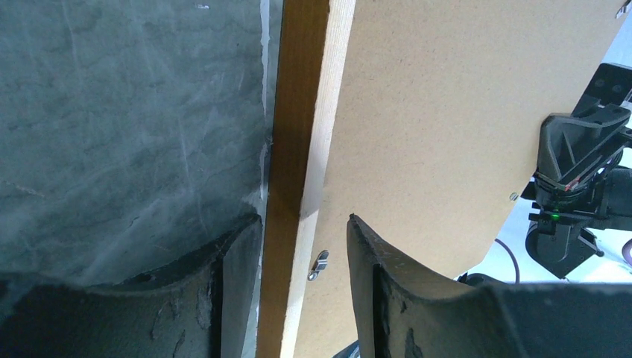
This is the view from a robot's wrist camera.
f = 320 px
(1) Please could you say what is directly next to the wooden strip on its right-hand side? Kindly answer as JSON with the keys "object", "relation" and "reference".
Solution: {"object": "tan board", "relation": "next to", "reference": "wooden strip"}
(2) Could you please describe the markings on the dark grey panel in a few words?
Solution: Pale smudges and faint streaks
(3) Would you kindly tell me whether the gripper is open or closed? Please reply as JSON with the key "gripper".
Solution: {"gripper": "open"}
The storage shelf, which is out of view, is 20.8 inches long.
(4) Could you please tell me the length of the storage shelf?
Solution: The storage shelf is 20.8 inches long.
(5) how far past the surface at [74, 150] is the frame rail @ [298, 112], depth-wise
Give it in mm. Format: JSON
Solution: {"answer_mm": 44}
